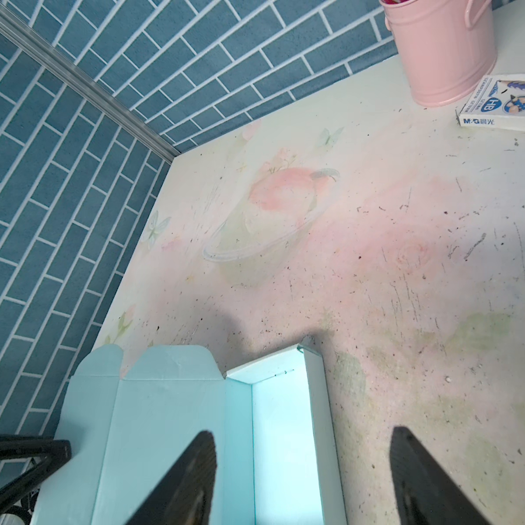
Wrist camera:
As the image shows it, is the pink cup left or right of the paper box @ (131, 420)? Answer: Right
For the pink cup to reach the paper box @ (131, 420), which vertical direction in the image does it need to move? Answer: Down
